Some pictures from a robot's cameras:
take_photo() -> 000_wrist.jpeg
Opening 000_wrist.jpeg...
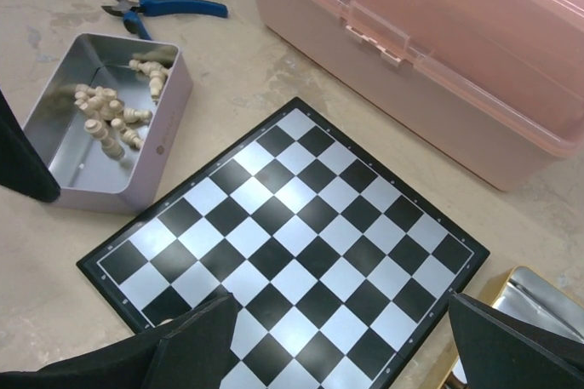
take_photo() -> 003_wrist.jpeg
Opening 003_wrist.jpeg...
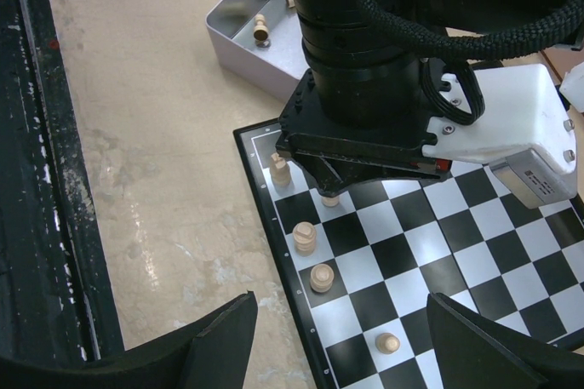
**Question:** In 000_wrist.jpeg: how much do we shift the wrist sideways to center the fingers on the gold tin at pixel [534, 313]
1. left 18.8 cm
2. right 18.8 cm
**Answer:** 2

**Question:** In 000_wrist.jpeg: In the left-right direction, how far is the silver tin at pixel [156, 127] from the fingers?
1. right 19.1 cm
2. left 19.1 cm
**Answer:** 2

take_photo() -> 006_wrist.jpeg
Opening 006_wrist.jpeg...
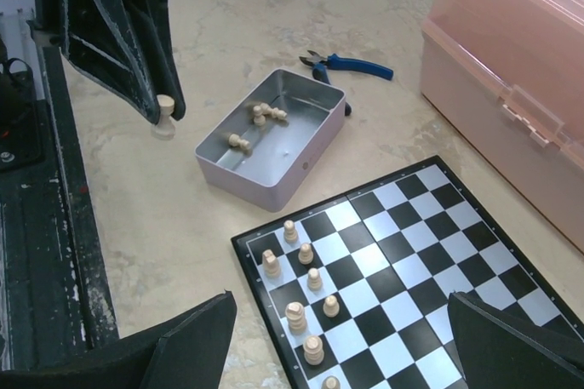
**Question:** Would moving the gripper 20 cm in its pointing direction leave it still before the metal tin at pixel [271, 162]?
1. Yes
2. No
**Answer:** 1

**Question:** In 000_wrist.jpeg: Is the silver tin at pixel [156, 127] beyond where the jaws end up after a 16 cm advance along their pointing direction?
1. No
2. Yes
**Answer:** 2

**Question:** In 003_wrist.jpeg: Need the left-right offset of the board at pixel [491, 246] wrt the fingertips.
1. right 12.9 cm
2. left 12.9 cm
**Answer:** 1

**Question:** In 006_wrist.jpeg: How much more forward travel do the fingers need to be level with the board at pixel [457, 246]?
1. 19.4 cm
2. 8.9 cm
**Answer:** 1

